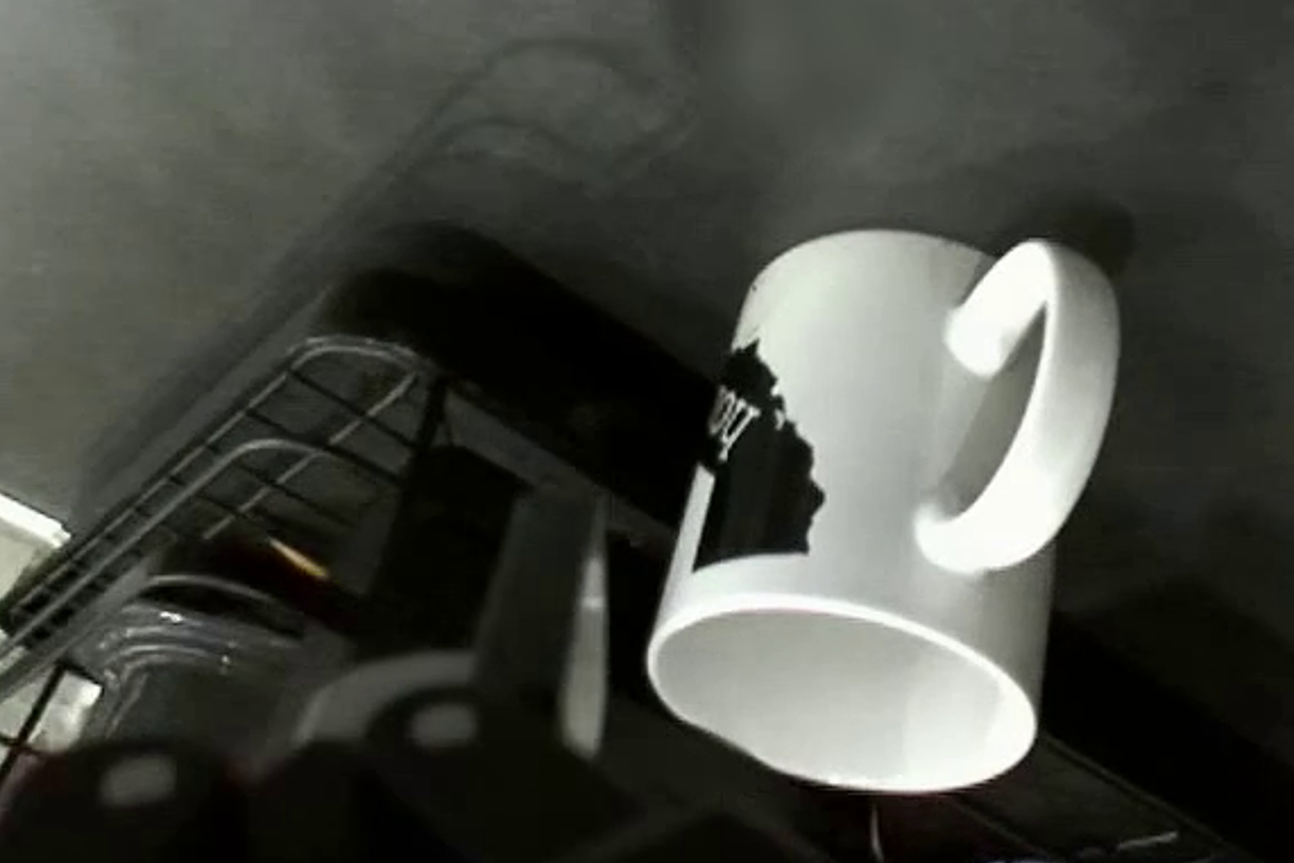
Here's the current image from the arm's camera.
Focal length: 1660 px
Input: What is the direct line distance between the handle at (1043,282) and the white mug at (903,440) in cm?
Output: 4.6 cm
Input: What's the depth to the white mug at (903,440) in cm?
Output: 36.2 cm
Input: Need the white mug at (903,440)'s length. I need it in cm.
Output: 13.3 cm
